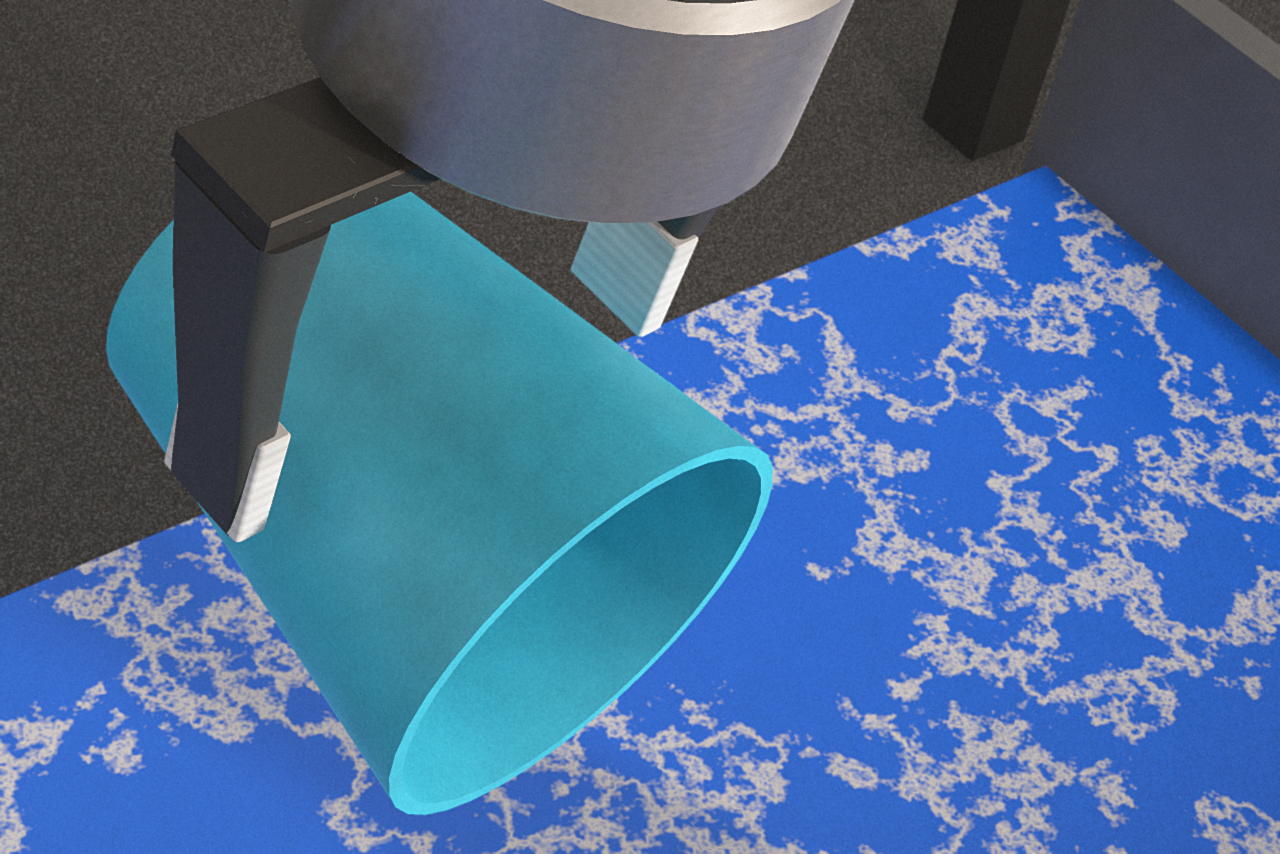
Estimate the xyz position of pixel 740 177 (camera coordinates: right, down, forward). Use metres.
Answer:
(0.015, -0.038, 0.355)

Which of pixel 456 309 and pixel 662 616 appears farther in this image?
pixel 662 616

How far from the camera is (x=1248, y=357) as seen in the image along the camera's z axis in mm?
1065

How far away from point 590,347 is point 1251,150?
27.02 inches

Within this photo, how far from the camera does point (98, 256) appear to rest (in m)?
1.909

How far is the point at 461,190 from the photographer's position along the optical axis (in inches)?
80.14

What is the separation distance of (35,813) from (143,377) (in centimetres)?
40.8

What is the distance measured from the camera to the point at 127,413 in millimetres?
1791

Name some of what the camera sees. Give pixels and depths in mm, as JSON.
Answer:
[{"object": "cup", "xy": [465, 500], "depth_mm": 392}]

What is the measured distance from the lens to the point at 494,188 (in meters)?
0.342

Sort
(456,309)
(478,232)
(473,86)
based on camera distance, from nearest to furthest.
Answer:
(473,86), (456,309), (478,232)

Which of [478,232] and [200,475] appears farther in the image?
[478,232]

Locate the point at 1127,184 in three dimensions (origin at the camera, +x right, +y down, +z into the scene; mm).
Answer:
(228, -113, 1105)

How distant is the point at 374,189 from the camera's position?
344 mm

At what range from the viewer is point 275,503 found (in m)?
0.411

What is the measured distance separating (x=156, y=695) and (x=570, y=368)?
474mm

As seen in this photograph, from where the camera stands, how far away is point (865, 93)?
222.4 cm

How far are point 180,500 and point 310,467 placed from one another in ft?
4.469
